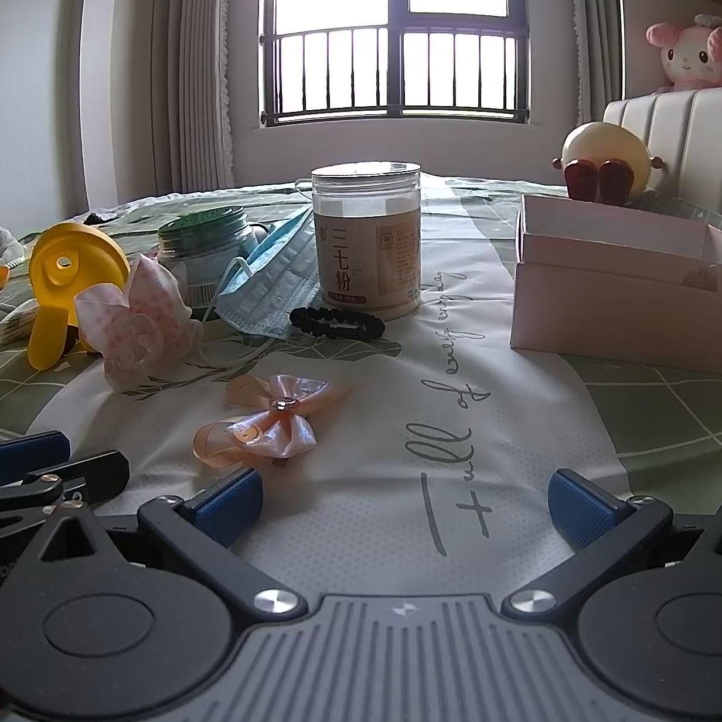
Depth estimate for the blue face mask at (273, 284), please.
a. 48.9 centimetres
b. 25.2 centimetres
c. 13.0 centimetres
b. 25.2 centimetres
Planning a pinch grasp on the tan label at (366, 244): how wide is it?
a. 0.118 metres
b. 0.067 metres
b. 0.067 metres
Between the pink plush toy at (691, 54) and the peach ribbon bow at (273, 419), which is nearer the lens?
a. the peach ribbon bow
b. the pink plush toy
a. the peach ribbon bow
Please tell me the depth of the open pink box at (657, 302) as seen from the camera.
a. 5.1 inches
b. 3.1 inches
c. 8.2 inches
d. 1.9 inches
c. 8.2 inches
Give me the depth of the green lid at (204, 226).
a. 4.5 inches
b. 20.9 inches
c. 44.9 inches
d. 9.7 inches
d. 9.7 inches
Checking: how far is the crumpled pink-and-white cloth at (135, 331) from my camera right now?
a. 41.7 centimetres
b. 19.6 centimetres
b. 19.6 centimetres
